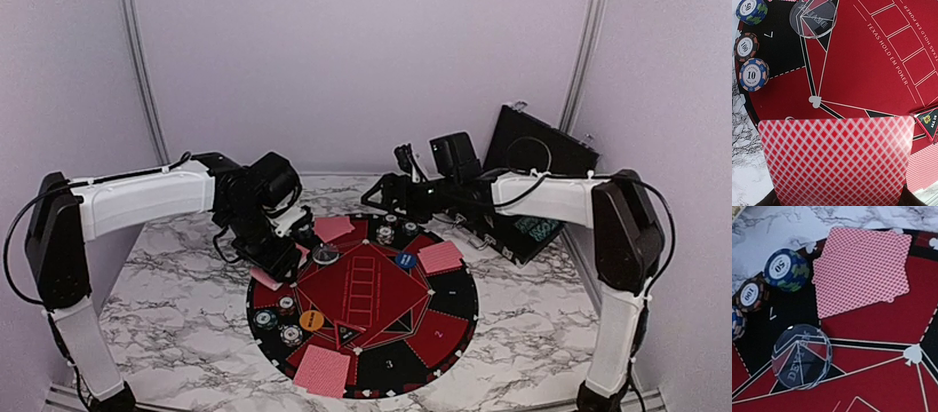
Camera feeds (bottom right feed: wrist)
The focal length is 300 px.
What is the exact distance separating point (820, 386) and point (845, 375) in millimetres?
25

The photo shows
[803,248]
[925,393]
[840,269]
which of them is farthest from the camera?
[803,248]

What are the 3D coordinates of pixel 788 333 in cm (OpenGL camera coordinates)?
(-4.4, -2.3, -28.5)

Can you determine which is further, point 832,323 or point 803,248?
point 803,248

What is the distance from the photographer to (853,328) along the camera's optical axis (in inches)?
10.39

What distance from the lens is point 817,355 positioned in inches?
10.52

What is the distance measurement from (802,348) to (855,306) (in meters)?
0.06

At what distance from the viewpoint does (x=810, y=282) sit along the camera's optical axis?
0.982ft

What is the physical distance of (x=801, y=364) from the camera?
0.27m

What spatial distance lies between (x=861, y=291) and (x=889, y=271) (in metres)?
0.03

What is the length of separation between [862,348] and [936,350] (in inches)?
2.46

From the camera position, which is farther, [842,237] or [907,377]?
[842,237]

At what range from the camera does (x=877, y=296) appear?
26.1 cm

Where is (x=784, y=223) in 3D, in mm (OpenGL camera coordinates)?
(-58, 101, -346)

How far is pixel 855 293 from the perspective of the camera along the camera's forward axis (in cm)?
27.2

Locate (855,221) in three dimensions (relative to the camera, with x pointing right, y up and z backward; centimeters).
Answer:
(2.3, 8.7, -29.9)

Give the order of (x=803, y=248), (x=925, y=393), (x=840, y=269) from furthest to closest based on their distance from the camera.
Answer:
(x=803, y=248)
(x=840, y=269)
(x=925, y=393)

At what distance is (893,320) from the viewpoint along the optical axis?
0.25 meters

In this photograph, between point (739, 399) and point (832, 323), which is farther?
point (739, 399)

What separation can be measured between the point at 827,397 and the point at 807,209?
207 mm

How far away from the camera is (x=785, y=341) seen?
0.937ft

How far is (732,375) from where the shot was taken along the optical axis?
0.31m

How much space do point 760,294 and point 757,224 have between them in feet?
0.36
